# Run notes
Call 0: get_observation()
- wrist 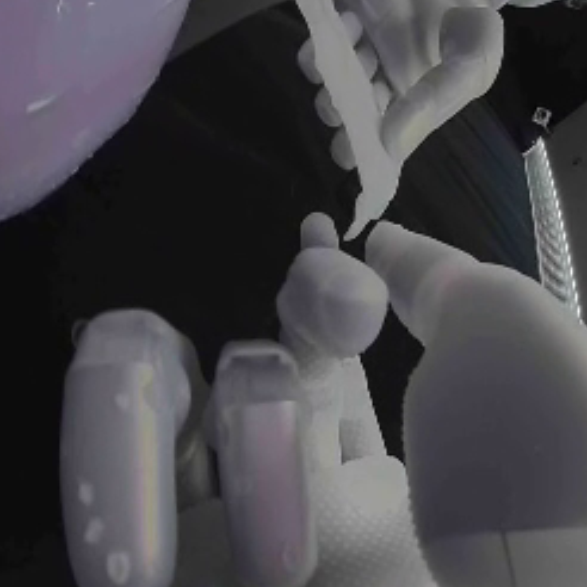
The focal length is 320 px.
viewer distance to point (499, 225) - 1.53m.
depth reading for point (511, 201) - 1.77m.
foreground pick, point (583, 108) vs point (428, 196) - Point (428, 196).
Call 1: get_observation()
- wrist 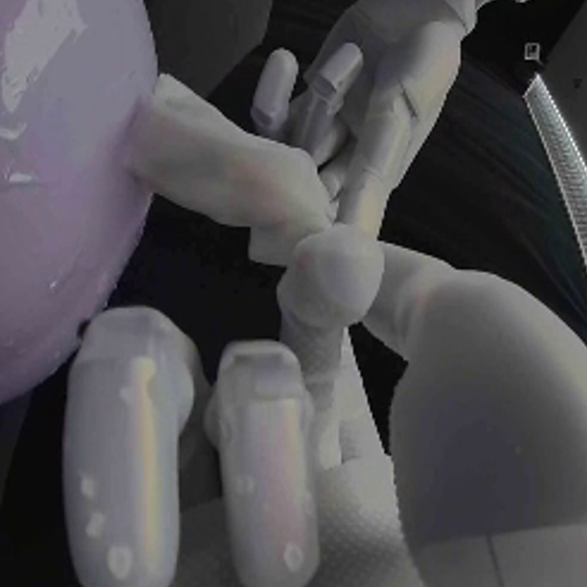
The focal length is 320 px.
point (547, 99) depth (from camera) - 1.96m.
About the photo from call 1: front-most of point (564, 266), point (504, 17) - Point (564, 266).
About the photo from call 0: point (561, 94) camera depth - 2.06m.
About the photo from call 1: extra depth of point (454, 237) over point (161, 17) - 0.76m.
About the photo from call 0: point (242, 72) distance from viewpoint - 0.86m.
